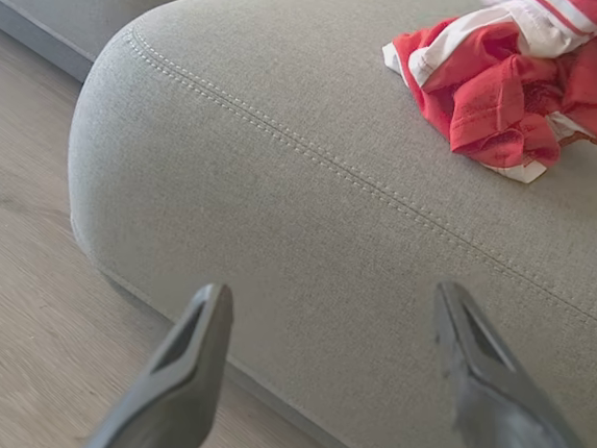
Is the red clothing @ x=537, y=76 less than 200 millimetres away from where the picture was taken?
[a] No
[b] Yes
a
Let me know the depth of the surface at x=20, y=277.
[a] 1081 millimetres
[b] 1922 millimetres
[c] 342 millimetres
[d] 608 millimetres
d
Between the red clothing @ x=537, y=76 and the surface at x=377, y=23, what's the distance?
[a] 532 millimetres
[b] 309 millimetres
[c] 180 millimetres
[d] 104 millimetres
c
